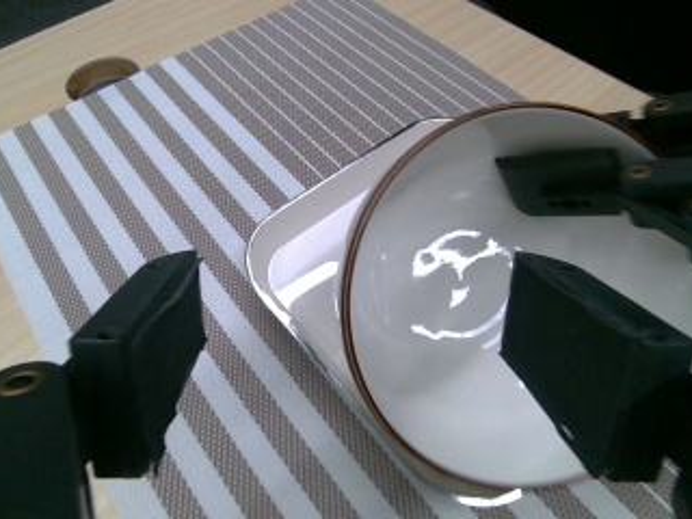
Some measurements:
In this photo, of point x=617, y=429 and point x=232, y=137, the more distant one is point x=232, y=137.
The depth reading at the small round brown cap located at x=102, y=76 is 30.6 centimetres.
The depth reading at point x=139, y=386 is 6.8 centimetres.
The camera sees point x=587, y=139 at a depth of 15.3 centimetres.
